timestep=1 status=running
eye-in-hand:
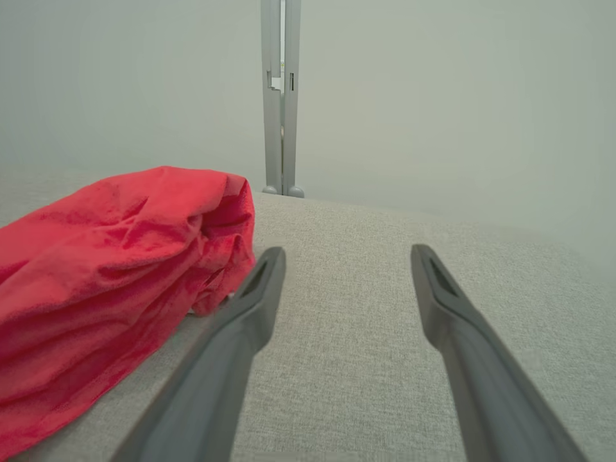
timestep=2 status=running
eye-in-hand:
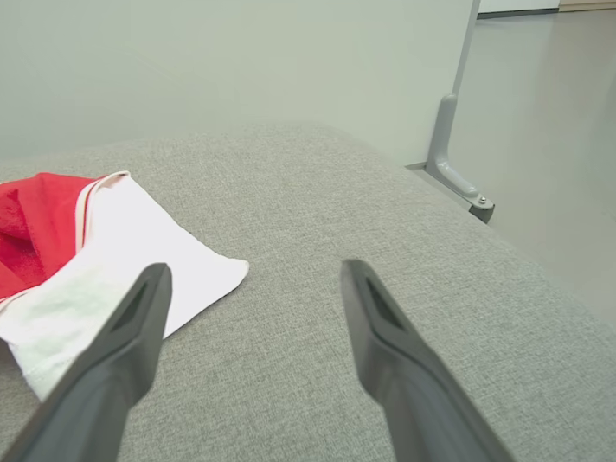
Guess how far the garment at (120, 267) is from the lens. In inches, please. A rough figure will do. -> 9 inches.
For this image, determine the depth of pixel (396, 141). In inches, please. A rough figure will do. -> 40 inches.
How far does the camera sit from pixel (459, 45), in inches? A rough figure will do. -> 37 inches.
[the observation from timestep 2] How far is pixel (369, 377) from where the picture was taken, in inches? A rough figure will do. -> 3 inches.
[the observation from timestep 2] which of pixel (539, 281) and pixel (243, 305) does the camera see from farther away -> Pixel (539, 281).
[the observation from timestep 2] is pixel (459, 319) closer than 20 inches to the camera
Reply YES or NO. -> YES.
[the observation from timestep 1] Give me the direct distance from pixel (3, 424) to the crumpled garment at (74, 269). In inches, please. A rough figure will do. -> 4 inches.
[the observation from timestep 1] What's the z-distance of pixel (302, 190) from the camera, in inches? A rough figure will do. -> 32 inches.
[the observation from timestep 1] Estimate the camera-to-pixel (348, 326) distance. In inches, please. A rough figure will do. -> 10 inches.
